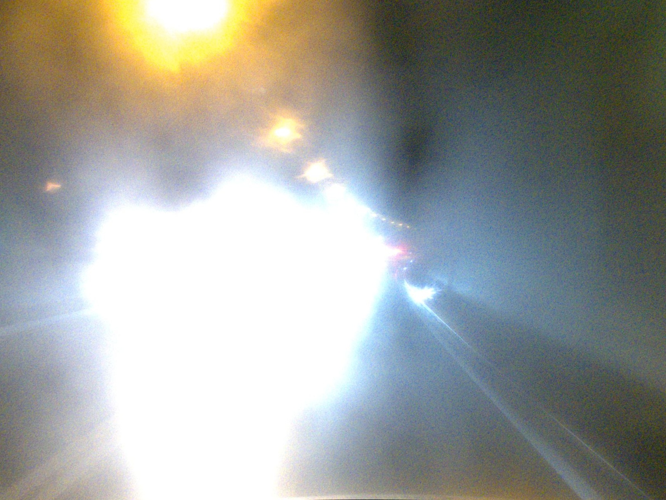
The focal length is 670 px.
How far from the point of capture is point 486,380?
8.11m

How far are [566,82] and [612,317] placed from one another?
3.44 m

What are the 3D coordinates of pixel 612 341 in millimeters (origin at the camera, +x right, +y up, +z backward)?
(3405, -1057, -8045)

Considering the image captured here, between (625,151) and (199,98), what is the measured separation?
11479 millimetres

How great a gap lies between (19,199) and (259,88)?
557 centimetres

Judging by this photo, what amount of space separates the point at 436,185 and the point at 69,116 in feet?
53.2

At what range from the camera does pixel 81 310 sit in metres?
14.0

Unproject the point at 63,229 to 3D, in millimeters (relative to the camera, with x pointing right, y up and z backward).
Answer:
(-6740, 494, -17137)

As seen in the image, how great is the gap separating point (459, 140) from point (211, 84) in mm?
7165

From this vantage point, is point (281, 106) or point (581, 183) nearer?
point (581, 183)

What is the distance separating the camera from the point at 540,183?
474 inches

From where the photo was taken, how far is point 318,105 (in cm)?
1771

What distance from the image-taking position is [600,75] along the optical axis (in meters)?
8.34

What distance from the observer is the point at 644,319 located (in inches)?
285

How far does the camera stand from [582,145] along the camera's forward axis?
9321 millimetres

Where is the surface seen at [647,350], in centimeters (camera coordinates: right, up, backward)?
(336, -102, -705)

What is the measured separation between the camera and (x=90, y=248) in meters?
18.5

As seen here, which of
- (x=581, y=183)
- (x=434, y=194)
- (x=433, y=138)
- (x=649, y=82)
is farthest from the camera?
(x=434, y=194)

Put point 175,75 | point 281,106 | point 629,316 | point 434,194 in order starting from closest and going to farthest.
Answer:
point 629,316 → point 175,75 → point 281,106 → point 434,194

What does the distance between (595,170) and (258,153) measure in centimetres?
1866

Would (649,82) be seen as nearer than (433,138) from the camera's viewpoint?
Yes

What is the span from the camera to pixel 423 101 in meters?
16.8
